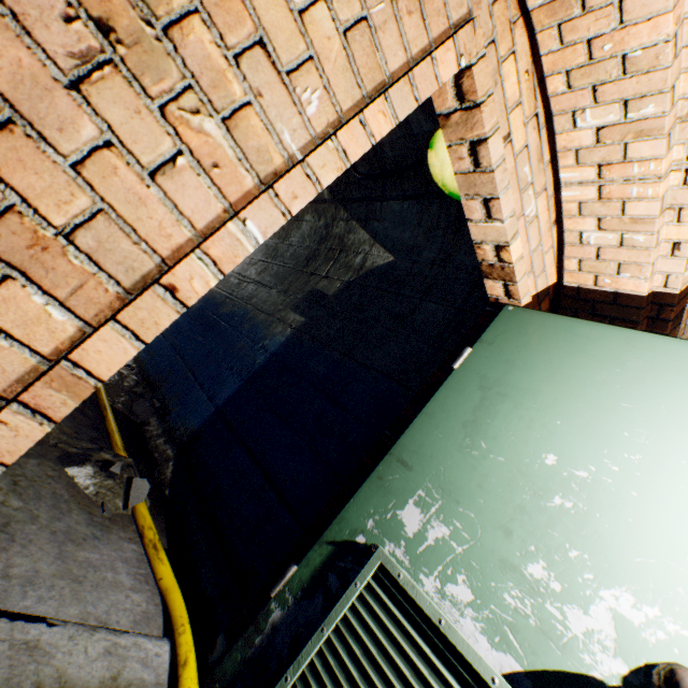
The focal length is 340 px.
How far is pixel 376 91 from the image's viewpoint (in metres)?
0.93

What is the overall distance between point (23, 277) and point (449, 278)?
2379 mm

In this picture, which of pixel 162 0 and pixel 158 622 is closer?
pixel 162 0

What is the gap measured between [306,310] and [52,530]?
2.37 metres

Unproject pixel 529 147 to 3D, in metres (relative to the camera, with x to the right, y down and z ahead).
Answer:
(0.76, -0.81, 1.42)

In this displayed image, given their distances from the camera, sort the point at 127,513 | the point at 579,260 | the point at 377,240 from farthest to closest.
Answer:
the point at 377,240 → the point at 127,513 → the point at 579,260

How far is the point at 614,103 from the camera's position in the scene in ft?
3.93

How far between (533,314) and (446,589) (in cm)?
121

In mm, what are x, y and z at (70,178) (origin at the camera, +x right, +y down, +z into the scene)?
(-494, -298, 622)

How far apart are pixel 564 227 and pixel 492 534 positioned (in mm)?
1426

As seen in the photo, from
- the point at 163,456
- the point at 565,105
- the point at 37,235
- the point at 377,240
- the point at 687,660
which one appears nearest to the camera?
the point at 37,235

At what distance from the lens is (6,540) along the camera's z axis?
4.03 ft

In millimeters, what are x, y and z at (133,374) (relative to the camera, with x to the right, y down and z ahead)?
(-2482, 362, 4062)

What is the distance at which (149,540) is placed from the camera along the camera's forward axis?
5.88ft

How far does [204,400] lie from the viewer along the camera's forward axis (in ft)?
10.3

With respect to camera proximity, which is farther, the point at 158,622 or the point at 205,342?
the point at 205,342

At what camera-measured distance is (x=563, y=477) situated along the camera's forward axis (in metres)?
1.13

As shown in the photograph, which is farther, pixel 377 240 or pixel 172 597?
pixel 377 240

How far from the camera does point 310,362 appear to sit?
9.07 ft

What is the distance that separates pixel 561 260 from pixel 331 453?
66.3 inches

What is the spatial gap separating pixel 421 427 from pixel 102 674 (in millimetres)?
1353

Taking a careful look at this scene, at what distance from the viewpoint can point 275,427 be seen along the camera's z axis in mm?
2457

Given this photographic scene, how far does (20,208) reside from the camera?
595 mm
